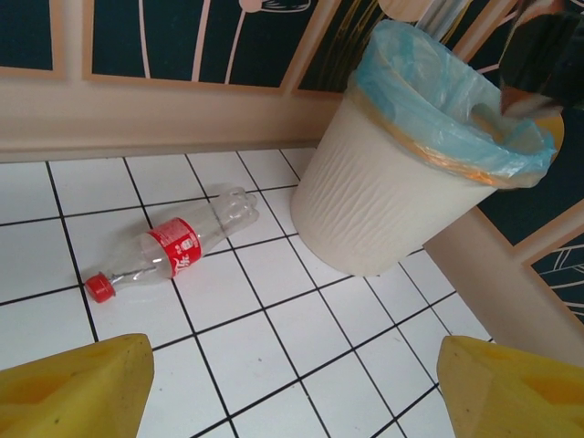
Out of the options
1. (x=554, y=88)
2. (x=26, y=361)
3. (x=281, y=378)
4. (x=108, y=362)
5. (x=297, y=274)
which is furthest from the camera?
(x=297, y=274)

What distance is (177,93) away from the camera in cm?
55.7

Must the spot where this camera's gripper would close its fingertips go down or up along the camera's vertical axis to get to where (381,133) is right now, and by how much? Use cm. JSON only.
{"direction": "up", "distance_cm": 13.6}

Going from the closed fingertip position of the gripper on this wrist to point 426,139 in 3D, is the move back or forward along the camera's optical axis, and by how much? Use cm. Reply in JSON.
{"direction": "forward", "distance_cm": 29.5}

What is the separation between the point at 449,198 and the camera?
437mm

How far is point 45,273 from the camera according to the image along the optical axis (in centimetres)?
40.1

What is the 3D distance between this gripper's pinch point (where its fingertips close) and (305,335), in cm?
41.6

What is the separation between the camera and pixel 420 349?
56.1 cm

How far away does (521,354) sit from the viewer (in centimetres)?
7.8

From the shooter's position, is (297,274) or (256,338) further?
(297,274)

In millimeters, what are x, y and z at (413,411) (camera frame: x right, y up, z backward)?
(168, -259, -487)

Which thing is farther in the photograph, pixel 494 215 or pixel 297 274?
pixel 494 215

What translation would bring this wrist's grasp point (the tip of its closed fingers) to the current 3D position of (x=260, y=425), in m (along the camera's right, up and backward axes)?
(-0.034, -0.192, -0.303)

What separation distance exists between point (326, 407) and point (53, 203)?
0.428 meters

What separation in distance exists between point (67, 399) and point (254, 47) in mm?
582

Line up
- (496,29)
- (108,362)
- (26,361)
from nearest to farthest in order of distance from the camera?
(108,362), (26,361), (496,29)

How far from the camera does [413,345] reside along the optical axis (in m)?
0.561

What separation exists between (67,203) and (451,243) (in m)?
0.689

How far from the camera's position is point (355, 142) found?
0.461 m

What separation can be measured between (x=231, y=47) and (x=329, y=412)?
1.718 feet

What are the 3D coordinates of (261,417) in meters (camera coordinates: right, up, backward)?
(-0.032, -0.220, -0.403)

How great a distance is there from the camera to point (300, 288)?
1.761 ft

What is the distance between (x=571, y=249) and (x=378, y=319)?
13.73 inches

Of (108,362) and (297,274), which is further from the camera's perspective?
(297,274)

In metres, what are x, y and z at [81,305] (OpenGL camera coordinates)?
(-0.231, -0.093, -0.396)

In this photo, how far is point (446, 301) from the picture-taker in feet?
2.154

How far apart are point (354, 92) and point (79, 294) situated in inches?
15.96
